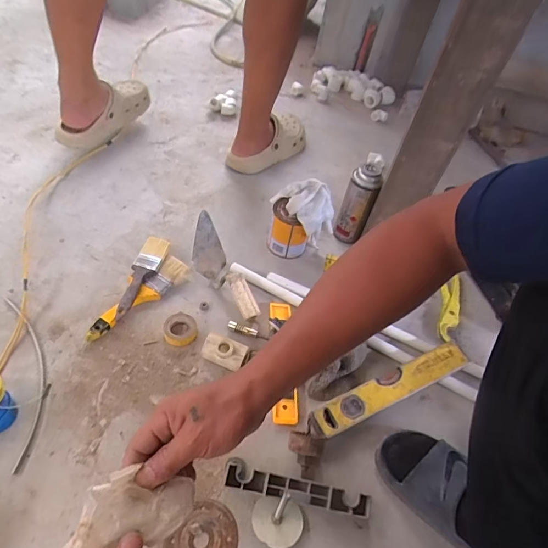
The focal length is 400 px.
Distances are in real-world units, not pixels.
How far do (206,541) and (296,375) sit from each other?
30.4cm

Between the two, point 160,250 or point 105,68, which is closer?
point 160,250

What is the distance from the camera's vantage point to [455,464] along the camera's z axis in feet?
1.860

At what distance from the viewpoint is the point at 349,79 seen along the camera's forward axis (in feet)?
4.854

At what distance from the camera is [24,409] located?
581 mm

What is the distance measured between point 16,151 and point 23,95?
34.2cm

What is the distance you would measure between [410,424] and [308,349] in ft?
1.304

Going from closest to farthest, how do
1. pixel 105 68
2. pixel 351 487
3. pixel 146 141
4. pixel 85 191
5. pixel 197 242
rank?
1. pixel 351 487
2. pixel 197 242
3. pixel 85 191
4. pixel 146 141
5. pixel 105 68

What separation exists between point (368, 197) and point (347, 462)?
19.23 inches

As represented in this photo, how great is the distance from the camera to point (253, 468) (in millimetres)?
560

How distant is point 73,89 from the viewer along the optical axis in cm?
89.2

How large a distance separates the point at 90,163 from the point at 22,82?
539 millimetres

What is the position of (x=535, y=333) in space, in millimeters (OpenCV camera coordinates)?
(199, 45, 303)

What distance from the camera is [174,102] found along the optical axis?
4.328 ft

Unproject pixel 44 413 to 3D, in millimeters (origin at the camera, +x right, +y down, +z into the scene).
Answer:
(-335, 204, 581)

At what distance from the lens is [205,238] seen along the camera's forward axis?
0.790m

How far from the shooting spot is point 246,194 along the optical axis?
3.241 ft

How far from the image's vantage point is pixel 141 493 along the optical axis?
328mm

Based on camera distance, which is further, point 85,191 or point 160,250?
point 85,191

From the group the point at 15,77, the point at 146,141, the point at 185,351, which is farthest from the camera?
the point at 15,77

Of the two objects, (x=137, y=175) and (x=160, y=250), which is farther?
(x=137, y=175)

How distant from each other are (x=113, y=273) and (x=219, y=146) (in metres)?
0.547

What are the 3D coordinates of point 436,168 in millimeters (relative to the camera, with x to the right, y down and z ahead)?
(292, -190, 714)
